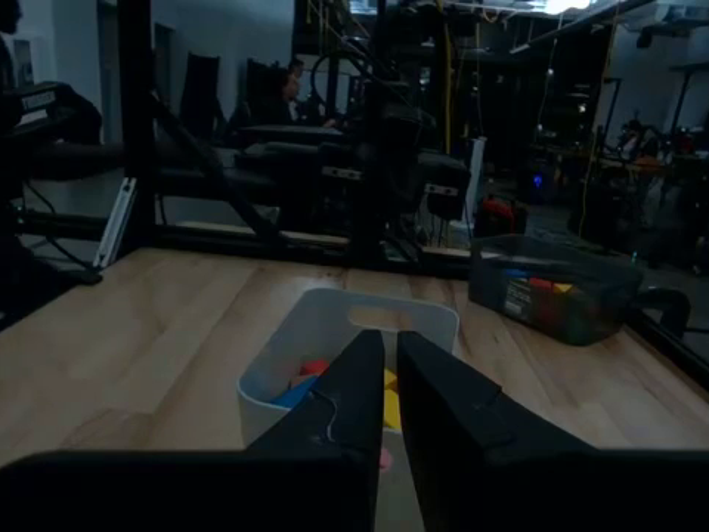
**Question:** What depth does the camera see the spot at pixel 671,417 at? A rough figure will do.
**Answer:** 18 inches

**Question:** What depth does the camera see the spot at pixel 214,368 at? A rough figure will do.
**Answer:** 18 inches

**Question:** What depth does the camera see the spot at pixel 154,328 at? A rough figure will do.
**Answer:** 20 inches

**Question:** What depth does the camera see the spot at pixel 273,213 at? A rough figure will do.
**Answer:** 45 inches

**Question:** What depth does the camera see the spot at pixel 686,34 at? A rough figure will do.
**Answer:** 189 inches

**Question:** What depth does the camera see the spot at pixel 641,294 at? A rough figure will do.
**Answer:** 25 inches

